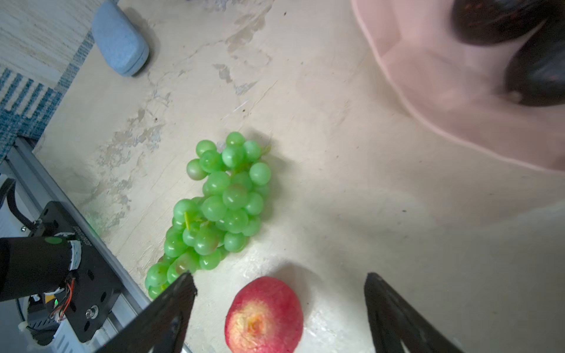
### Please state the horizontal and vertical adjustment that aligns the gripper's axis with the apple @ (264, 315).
Left: 0.009m, then down: 0.049m.

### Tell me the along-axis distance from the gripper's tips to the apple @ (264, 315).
Approx. 0.016m.

